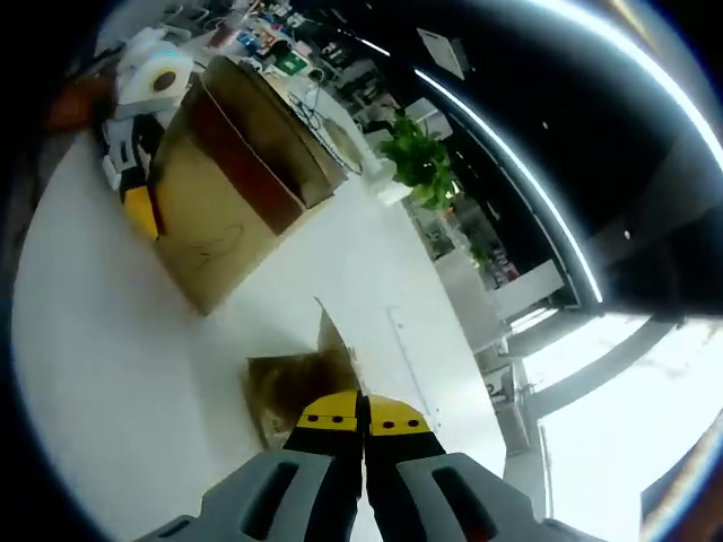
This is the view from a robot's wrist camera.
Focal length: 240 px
Distance from the spot at pixel x=307, y=256 to the crinkled brownish mask packet at pixel x=296, y=388, in m? If something is missing from the image, reply "null".
About 0.199 m
Report the point-to-point distance between the spot at pixel x=305, y=145 and the spot at pixel x=237, y=316. (in m)
About 0.176 m
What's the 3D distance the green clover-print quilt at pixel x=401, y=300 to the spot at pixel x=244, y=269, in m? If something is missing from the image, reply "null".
null
